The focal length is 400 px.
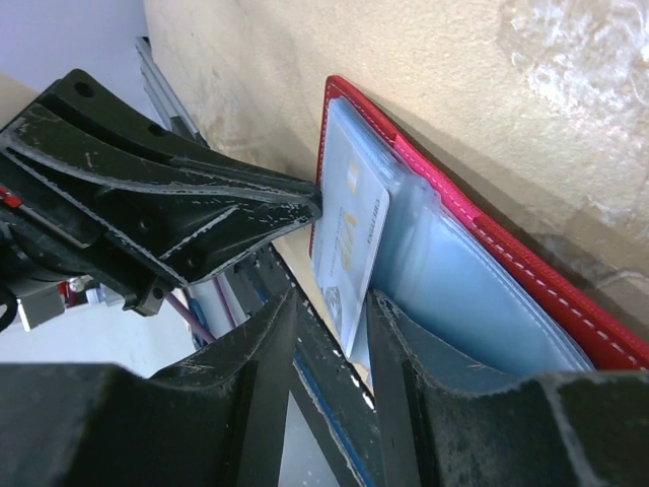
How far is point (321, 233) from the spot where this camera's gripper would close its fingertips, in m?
0.043

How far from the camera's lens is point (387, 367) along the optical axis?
0.092 m

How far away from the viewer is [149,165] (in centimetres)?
16.7

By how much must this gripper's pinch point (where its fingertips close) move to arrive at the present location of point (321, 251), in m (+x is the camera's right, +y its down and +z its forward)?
(-0.004, -0.017, 0.036)

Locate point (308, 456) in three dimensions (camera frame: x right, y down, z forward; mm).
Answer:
(-20, 173, 333)

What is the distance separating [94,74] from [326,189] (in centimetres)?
54.1

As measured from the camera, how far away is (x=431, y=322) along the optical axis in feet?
0.396

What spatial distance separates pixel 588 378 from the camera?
0.033m

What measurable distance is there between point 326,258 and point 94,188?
0.103m

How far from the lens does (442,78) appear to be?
0.117 meters

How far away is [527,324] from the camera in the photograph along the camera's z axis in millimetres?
89

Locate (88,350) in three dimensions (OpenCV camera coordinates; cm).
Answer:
(-154.5, 63.8, 250.1)

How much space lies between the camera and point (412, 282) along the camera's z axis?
12.5 cm

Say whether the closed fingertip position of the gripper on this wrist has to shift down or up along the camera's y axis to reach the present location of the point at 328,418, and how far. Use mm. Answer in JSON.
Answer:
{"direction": "down", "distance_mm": 96}

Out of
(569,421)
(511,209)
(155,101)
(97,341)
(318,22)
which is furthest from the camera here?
(97,341)

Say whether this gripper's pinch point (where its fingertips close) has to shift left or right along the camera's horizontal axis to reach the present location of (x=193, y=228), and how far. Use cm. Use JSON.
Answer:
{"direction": "left", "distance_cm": 6.4}

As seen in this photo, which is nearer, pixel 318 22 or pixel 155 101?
pixel 318 22

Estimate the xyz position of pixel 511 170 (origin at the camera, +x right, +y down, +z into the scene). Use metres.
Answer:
(0.048, -0.021, 0.106)

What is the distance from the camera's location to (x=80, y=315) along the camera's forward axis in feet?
8.668

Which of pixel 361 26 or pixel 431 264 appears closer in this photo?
pixel 431 264

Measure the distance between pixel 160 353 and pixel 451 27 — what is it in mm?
2819

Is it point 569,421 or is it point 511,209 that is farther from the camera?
point 511,209

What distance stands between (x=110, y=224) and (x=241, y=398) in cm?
13.8

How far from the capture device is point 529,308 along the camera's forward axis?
88mm

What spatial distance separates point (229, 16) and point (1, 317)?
221 mm

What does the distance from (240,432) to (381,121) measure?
109 millimetres

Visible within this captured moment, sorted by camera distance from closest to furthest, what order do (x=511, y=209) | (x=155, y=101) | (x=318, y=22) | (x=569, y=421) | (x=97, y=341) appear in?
1. (x=569, y=421)
2. (x=511, y=209)
3. (x=318, y=22)
4. (x=155, y=101)
5. (x=97, y=341)
